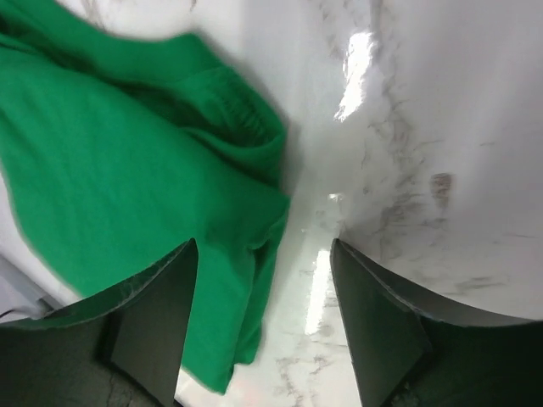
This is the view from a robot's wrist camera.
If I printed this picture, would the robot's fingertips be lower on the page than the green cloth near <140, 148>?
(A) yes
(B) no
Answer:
A
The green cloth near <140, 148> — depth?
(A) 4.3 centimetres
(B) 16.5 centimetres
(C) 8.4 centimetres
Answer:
B
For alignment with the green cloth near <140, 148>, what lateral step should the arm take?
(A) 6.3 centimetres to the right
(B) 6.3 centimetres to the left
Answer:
B
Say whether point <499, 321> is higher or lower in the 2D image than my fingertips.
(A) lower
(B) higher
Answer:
A
